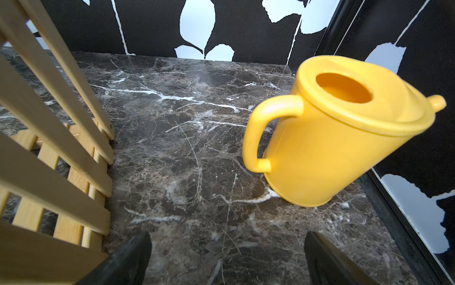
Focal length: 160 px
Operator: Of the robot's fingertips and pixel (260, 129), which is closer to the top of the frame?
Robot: pixel (260, 129)
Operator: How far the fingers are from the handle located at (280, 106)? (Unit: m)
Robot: 0.095 m
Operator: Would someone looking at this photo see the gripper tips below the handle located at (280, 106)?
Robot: yes
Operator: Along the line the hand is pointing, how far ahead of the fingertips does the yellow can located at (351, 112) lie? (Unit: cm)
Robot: 3.8 cm
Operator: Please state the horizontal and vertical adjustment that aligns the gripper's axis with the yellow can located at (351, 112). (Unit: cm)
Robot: 8.0 cm right and 6.1 cm up
